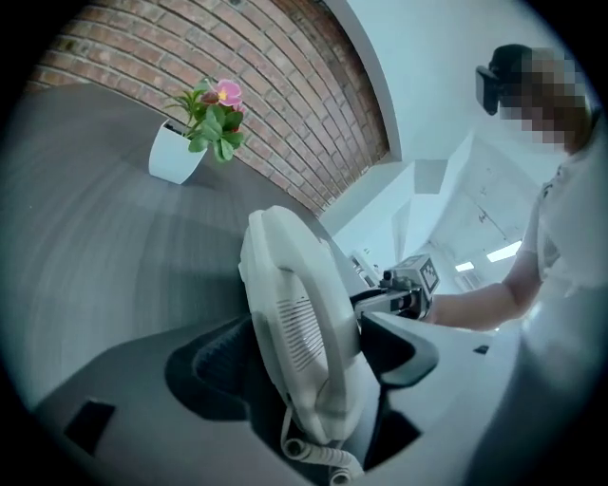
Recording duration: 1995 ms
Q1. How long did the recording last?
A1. 1995 ms

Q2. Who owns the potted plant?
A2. Can't tell from the photo.

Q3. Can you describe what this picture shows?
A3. A fisheye wrist-camera view shows a gripper at a pale corded telephone, with a potted pink flower on a dark surface, a brick-patterned wall and a person with a blurred face on the right.

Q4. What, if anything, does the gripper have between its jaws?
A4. It appears to be holding a pale corded telephone.

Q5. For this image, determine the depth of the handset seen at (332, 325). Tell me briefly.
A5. About 6.6 cm from the camera.

